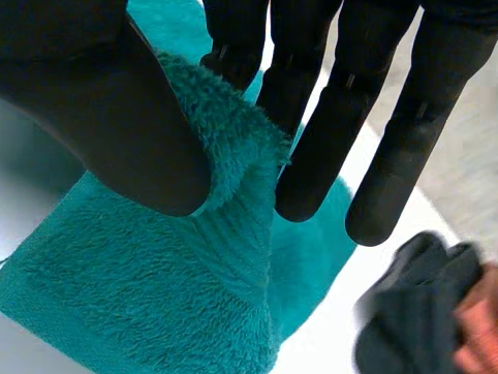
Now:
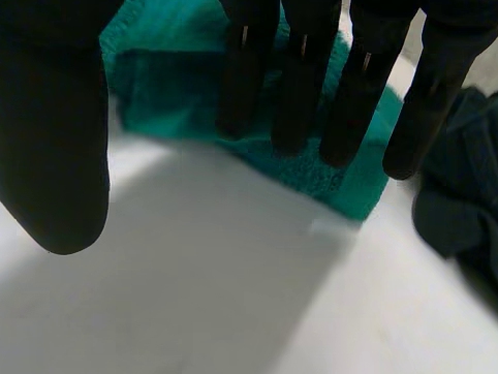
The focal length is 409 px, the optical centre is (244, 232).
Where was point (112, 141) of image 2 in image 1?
hidden
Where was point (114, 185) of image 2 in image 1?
hidden
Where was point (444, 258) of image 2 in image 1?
out of view
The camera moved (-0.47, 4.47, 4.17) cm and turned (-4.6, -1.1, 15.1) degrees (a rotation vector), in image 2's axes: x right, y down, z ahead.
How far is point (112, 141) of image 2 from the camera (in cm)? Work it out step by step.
Match in image 1: hidden, so can't triangulate
Depth by eye ≈ 17.1 cm
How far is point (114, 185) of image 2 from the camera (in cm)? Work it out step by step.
Match in image 1: hidden, so can't triangulate
Depth by eye ≈ 15.7 cm
